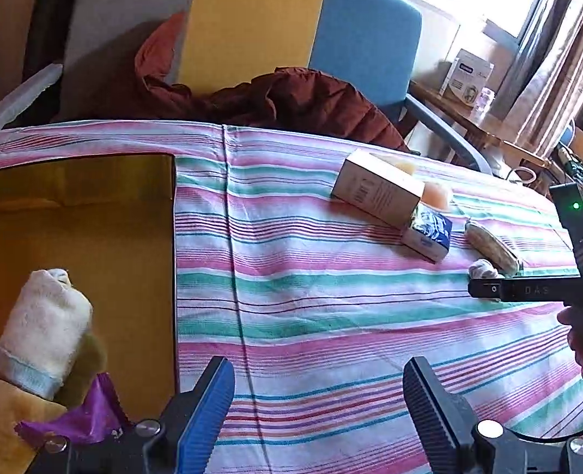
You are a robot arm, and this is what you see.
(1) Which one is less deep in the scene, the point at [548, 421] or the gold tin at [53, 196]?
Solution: the point at [548, 421]
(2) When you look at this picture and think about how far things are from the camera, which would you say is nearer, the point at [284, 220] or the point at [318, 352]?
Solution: the point at [318, 352]
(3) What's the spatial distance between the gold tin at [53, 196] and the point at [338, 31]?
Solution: 94 cm
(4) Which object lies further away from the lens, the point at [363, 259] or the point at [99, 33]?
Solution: the point at [99, 33]
